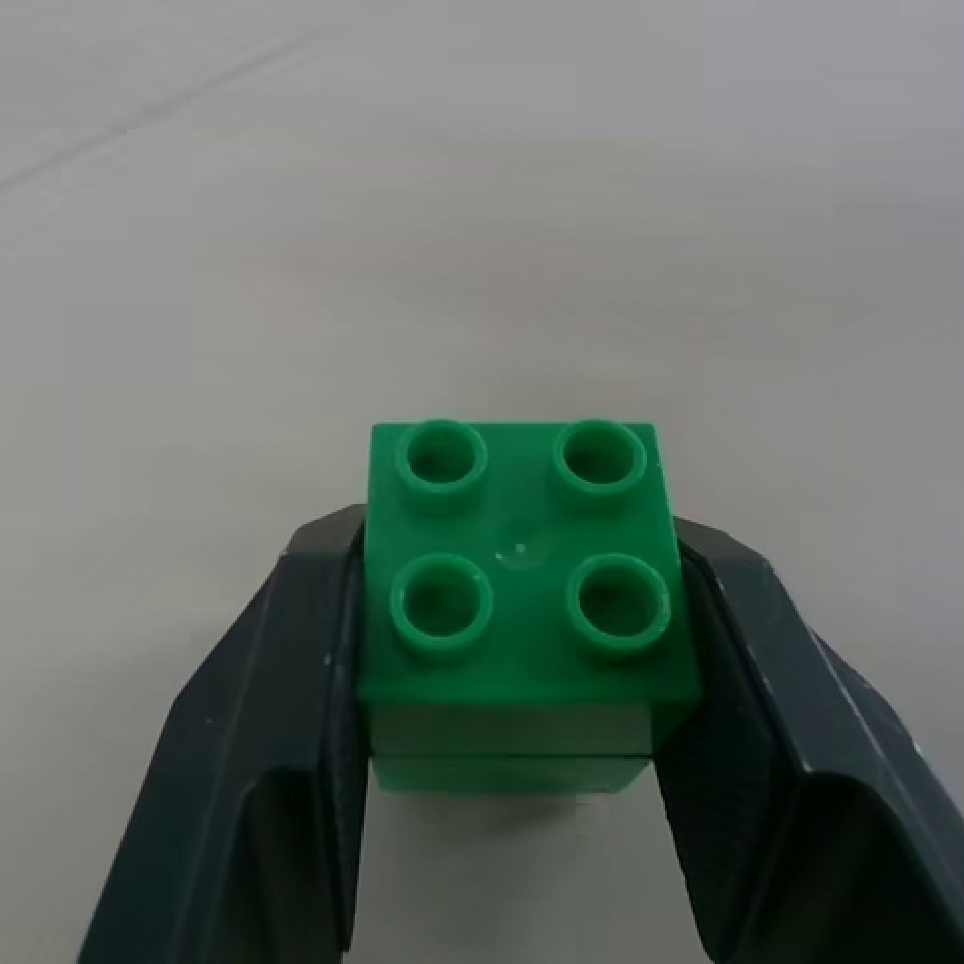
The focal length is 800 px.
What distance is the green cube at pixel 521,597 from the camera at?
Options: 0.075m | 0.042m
0.075m
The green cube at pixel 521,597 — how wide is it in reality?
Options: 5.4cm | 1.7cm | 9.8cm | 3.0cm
3.0cm
